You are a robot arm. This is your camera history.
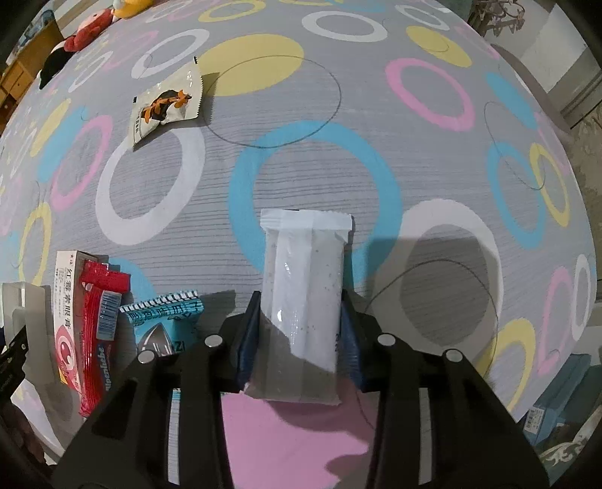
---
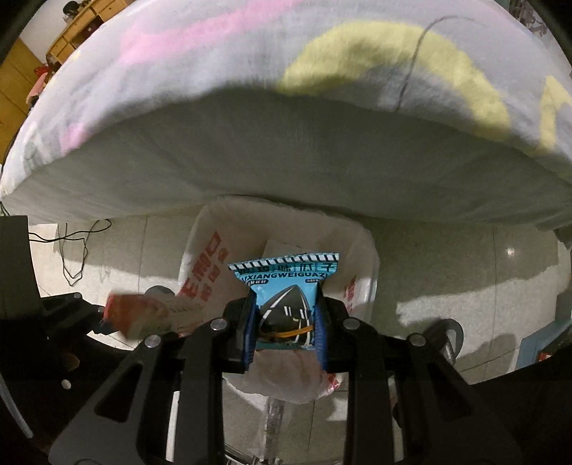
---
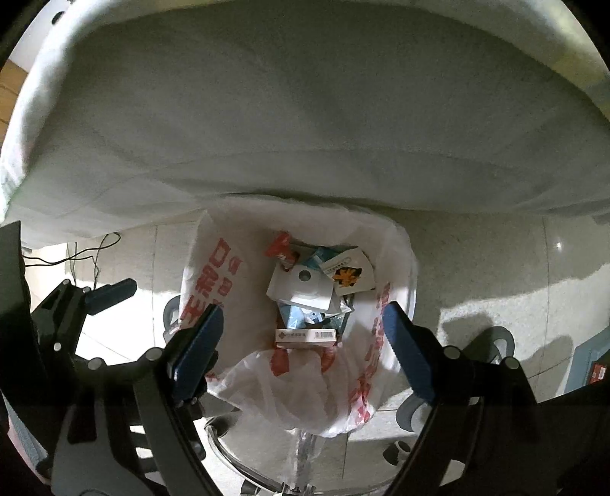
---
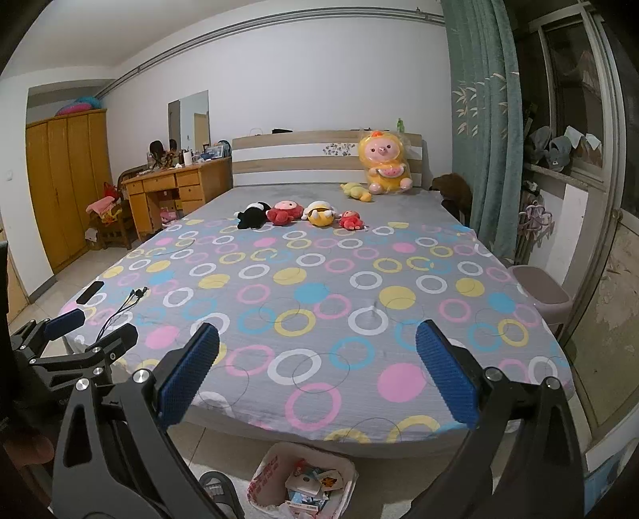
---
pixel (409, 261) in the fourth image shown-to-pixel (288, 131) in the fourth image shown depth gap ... 1.174 metres.
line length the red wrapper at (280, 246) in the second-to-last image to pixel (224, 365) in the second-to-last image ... 0.184 metres.
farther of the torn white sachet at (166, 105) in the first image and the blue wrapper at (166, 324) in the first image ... The torn white sachet.
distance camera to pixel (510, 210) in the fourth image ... 1.003 metres.
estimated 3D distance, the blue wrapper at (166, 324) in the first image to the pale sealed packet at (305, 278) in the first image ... 0.070 metres.
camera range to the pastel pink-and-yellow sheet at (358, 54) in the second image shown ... 0.045 metres.
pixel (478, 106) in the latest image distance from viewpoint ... 1.159 metres.
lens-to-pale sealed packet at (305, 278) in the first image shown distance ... 0.107 metres.
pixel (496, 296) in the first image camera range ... 0.118 metres.
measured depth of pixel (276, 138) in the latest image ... 2.067 metres.
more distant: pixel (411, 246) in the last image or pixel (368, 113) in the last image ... Pixel (368, 113) in the last image.
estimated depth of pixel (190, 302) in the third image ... 0.235 metres.
